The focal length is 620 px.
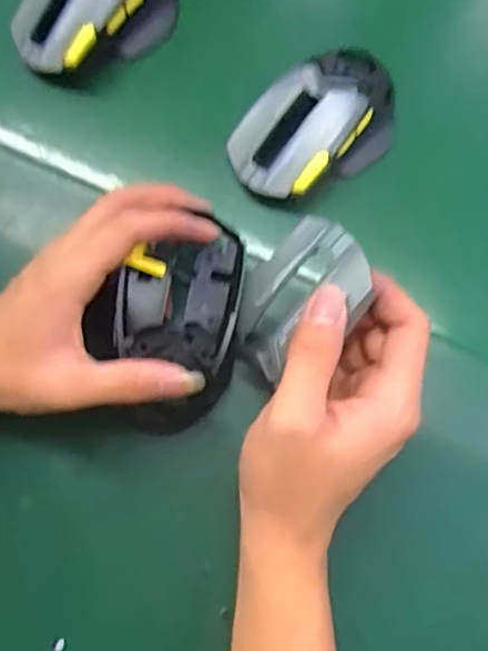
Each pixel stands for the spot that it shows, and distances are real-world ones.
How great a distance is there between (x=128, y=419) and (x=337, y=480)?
131mm

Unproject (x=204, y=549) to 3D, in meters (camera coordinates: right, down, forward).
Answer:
(-0.021, 0.120, 0.334)

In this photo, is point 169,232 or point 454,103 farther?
point 454,103

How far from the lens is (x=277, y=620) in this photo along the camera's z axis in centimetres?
27.8

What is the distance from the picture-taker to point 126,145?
0.502 metres

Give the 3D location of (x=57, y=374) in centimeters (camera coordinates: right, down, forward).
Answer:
(-8.9, 2.3, 30.2)

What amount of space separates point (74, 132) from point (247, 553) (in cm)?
33.9

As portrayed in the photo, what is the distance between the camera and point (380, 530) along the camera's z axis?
1.080 feet

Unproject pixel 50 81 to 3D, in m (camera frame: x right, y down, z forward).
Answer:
(-0.124, -0.156, 0.404)

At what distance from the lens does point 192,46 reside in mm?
435

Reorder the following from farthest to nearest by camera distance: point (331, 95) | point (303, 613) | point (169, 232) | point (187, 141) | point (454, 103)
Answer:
point (454, 103) → point (187, 141) → point (331, 95) → point (169, 232) → point (303, 613)

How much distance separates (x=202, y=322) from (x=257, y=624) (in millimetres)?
145

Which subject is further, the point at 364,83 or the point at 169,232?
the point at 364,83

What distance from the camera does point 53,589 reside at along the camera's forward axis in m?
0.336

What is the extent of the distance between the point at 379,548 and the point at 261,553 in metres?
0.083

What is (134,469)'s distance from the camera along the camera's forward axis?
0.340 m

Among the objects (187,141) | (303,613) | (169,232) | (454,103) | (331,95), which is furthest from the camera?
(454,103)

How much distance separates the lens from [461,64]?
117.9 centimetres

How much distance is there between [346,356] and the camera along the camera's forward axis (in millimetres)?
312

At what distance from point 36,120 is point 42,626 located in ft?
1.091

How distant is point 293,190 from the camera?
361 mm

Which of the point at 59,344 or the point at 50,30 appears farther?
the point at 50,30

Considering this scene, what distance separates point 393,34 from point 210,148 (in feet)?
2.403
